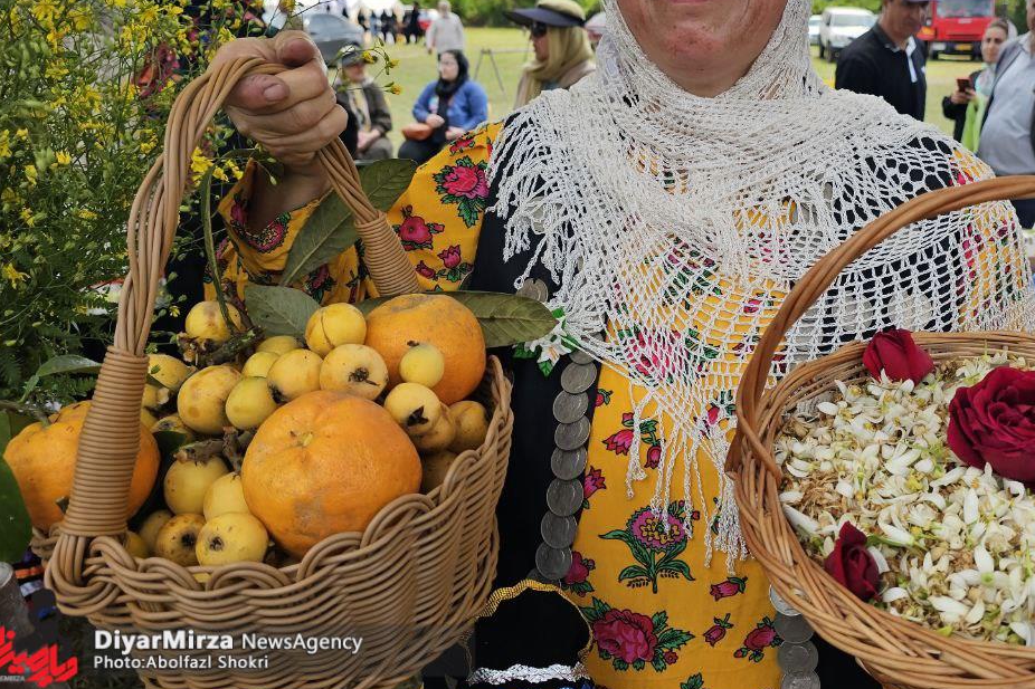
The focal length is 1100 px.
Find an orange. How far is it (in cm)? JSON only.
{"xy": [325, 468], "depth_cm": 50.3}
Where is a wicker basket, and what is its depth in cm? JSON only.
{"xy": [340, 574], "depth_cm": 49.1}
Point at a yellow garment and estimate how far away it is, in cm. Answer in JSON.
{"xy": [616, 535], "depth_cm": 73.4}
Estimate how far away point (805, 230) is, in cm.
80.7
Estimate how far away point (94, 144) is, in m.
0.611
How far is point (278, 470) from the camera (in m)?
0.510
